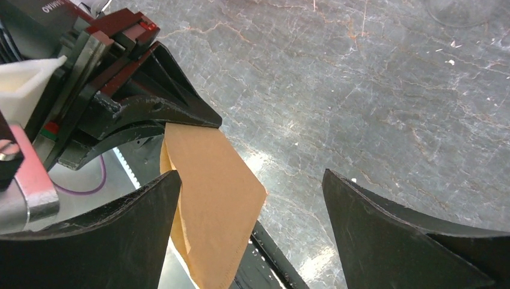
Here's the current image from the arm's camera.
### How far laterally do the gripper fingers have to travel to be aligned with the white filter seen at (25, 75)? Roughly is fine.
Roughly 8 cm to the left.

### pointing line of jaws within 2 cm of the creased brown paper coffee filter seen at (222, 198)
no

